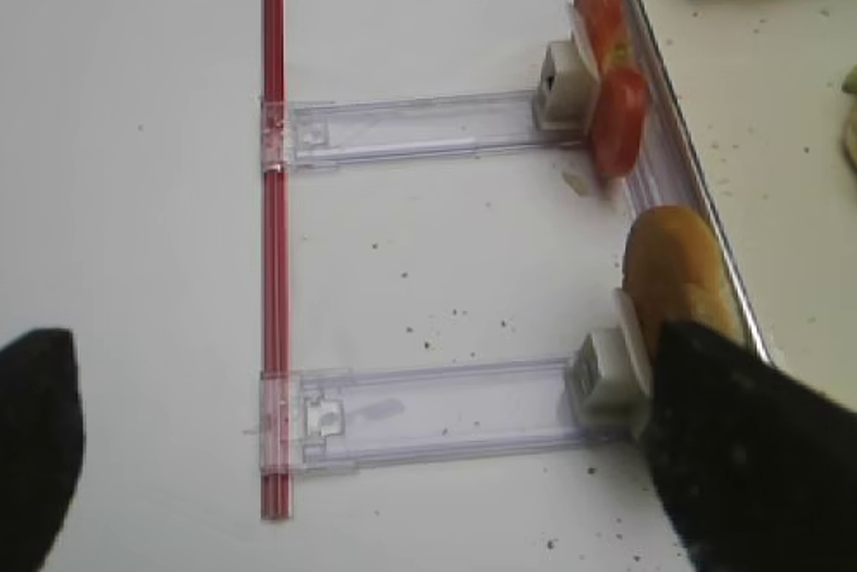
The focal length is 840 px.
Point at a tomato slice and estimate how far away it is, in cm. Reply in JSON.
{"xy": [622, 99], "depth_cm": 34.2}
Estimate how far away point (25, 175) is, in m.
0.402
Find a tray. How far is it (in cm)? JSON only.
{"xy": [757, 63], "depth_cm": 41.8}
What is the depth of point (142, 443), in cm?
33.0
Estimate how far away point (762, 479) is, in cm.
8.1
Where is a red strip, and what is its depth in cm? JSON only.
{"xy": [277, 289], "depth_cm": 36.4}
